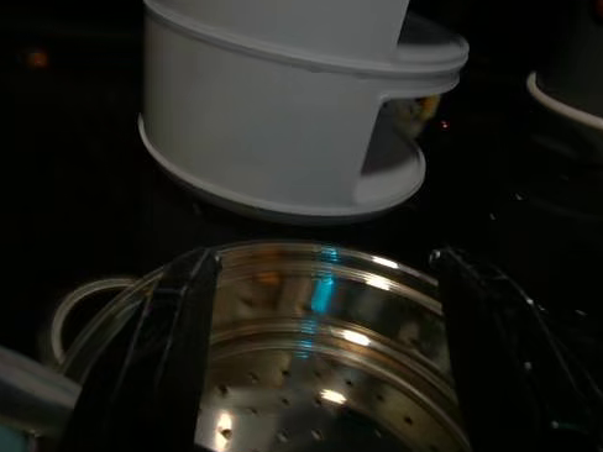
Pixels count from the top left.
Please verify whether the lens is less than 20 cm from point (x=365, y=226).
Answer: nope
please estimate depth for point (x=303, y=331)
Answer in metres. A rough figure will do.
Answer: 0.25 m
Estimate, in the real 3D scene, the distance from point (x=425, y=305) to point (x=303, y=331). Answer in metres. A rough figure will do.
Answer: 0.06 m
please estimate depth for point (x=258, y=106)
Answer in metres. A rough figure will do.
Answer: 0.31 m
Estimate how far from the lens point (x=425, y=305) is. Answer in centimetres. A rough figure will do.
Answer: 24 cm
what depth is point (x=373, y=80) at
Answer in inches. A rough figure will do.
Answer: 12 in
